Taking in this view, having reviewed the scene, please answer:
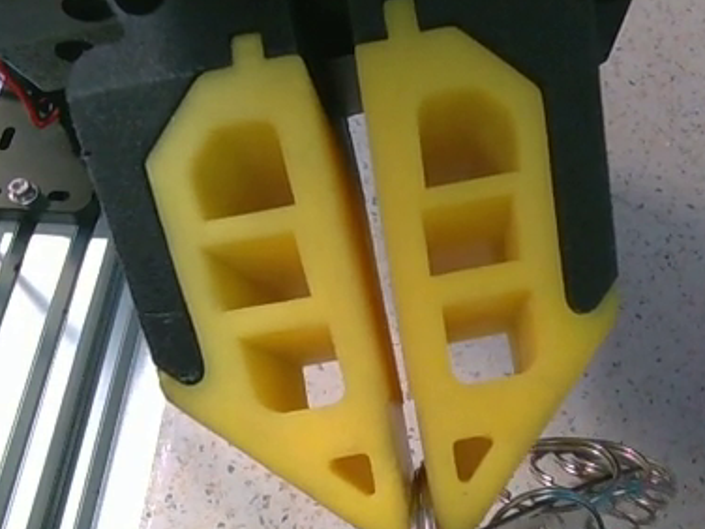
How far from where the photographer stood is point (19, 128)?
41.2 cm

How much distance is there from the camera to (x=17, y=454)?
32.4 cm

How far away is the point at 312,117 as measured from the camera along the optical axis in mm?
85

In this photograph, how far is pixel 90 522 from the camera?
1.009 ft

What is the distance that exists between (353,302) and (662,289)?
310 mm

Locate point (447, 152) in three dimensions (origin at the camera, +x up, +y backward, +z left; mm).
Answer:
(14, -91, -12)

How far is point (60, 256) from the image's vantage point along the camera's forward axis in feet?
1.24

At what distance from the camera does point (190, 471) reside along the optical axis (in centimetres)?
31.5

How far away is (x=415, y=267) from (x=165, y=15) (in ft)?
0.13

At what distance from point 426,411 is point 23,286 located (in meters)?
0.33

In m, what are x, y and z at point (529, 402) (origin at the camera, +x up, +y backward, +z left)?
(-0.017, -0.086, -0.021)

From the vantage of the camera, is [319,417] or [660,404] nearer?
[319,417]

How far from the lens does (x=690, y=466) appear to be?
0.31m

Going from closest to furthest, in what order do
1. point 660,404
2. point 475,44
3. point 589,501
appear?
point 475,44 < point 589,501 < point 660,404

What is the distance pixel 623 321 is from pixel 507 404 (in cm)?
28.3

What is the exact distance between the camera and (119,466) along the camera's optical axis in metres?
0.32

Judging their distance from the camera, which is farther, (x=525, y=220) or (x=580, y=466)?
(x=580, y=466)

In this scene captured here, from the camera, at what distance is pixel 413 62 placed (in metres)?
0.08

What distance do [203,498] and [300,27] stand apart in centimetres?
25.9

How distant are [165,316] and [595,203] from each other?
5.2 centimetres

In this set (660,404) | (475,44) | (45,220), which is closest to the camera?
(475,44)

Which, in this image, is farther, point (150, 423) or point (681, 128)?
point (681, 128)

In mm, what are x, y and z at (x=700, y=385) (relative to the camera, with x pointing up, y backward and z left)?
(-56, -327, -162)
